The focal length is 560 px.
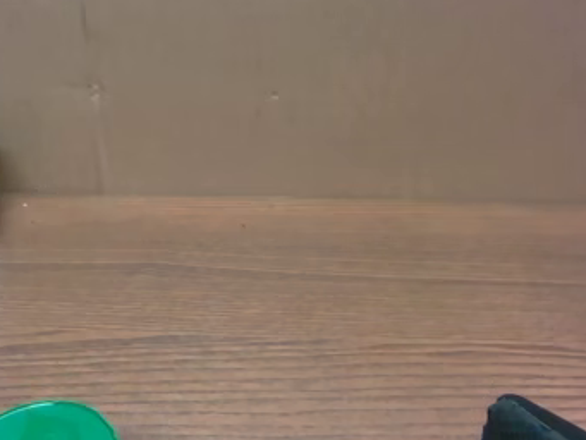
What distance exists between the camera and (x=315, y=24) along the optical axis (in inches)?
21.79

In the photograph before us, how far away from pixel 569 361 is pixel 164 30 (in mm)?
451

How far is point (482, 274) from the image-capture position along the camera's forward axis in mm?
510

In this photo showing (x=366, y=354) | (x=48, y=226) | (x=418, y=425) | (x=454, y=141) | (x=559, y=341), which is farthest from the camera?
(x=454, y=141)

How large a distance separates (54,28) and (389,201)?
402mm

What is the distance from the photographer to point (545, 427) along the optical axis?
0.084 meters

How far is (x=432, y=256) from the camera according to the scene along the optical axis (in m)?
0.533

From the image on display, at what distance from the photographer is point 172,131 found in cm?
59.5

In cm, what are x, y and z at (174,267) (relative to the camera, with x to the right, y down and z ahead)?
(-10.6, 4.2, 48.8)

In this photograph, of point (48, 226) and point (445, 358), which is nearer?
point (445, 358)

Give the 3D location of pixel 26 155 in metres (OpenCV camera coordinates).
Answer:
(-0.303, -0.074, 0.599)

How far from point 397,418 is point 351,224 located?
0.862ft

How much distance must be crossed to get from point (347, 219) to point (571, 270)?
0.205m

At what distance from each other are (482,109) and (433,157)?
0.067m

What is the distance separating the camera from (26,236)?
0.521 meters

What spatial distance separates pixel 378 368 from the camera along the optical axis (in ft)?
1.274

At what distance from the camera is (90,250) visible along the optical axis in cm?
50.4

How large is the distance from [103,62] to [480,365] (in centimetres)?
44.5

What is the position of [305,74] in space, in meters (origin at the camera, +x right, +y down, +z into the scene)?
(0.011, -0.148, 0.575)

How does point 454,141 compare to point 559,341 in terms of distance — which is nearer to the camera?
point 559,341

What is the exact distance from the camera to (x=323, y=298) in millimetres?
459

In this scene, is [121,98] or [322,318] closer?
[322,318]

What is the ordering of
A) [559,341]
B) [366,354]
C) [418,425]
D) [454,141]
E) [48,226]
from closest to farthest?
[418,425]
[366,354]
[559,341]
[48,226]
[454,141]
